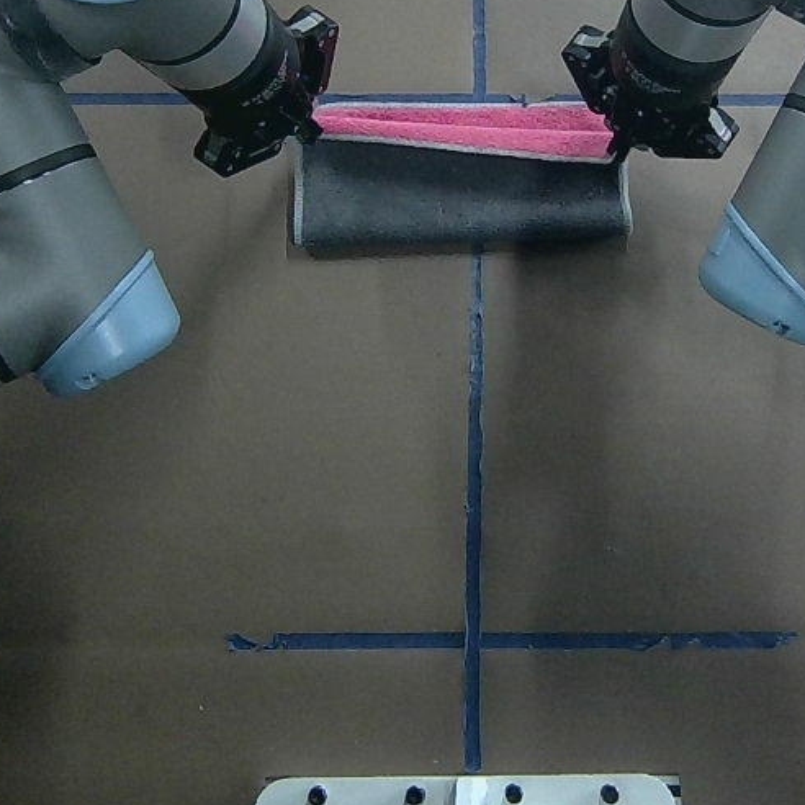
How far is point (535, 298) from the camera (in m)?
0.841
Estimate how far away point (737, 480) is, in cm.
79.4
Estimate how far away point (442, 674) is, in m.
0.749
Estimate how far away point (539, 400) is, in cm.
81.7
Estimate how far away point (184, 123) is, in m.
0.890
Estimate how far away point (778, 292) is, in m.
0.562
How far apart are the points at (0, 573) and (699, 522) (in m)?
0.472
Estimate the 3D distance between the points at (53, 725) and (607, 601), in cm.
36.7
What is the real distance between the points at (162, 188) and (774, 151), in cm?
49.0
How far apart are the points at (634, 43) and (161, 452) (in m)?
0.429
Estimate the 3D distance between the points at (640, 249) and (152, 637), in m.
0.432
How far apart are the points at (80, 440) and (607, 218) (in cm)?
40.6
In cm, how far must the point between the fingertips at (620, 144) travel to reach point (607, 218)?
5.5
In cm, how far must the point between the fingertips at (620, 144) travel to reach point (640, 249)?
8.0
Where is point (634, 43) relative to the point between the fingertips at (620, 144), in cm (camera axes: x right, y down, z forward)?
-0.9, -4.6, -16.7
